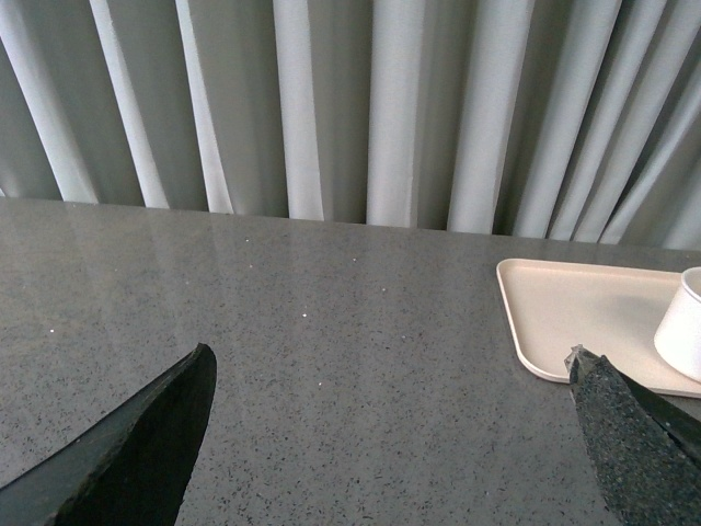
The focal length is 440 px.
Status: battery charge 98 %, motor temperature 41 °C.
Is the spot at pixel column 541, row 227 nearer than 0.3 m to the camera or not? Answer in JSON.
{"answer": false}
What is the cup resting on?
The cup is on a pale pinkish-beige tray.
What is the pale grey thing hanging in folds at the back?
A curtain
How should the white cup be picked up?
Grip it gently around its sides and keep it upright in case there is something in it.
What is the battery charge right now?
The battery charge is 98 %.
What's the z-distance of the spot @ column 570, row 312 from the camera? [meters] Answer in JSON.
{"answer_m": 0.517}
What's the range from the camera to the spot at pixel column 617, row 135? [meters] Answer in JSON.
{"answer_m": 0.587}
